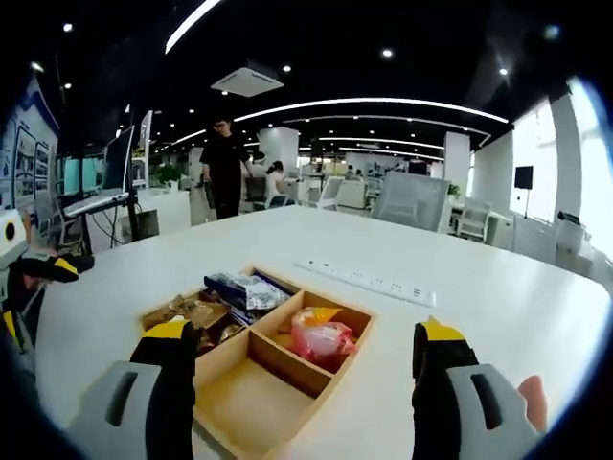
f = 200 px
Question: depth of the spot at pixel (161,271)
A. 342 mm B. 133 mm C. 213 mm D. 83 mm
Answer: A.

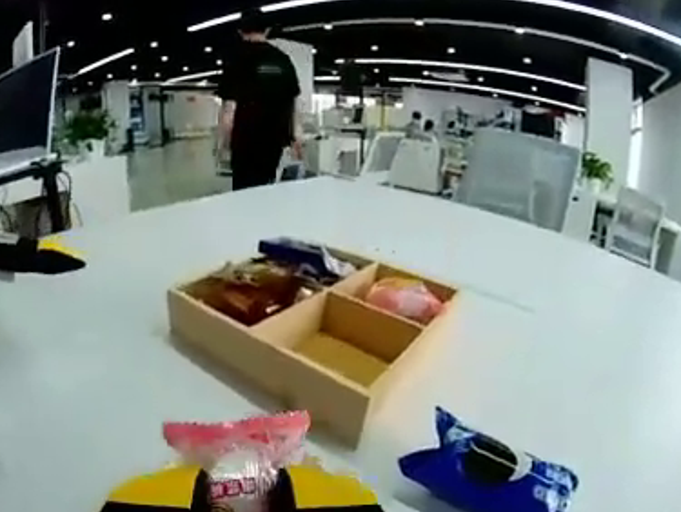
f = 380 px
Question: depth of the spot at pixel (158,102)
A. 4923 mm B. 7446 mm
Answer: A.

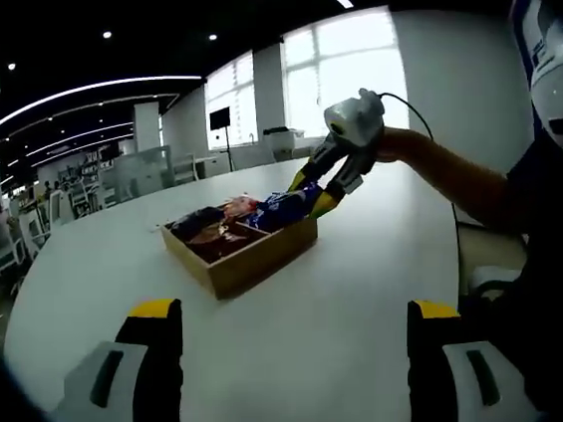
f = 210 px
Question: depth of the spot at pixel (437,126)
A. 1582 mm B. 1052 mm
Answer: A.

